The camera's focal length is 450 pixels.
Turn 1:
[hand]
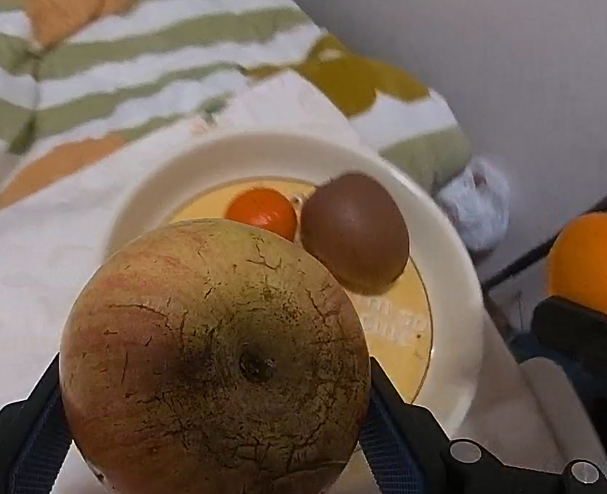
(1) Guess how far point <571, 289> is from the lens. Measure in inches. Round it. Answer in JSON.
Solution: {"answer_in": 5}
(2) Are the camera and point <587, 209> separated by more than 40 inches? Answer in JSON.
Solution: {"answer": false}
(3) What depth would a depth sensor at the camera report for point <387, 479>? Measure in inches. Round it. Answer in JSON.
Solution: {"answer_in": 3}
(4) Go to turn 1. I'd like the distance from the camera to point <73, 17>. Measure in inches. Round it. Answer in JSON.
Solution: {"answer_in": 23}
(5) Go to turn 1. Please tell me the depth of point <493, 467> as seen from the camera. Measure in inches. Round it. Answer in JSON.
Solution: {"answer_in": 3}
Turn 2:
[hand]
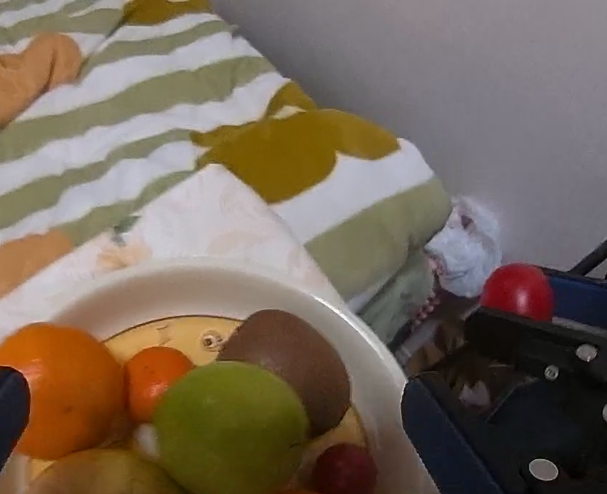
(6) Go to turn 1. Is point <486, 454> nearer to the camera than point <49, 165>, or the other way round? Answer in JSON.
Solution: {"answer": "point <486, 454>"}
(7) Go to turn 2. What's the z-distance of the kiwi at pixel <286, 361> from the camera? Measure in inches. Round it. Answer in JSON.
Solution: {"answer_in": 7}
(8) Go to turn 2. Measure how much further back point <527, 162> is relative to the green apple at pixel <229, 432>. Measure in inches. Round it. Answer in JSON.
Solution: {"answer_in": 18}
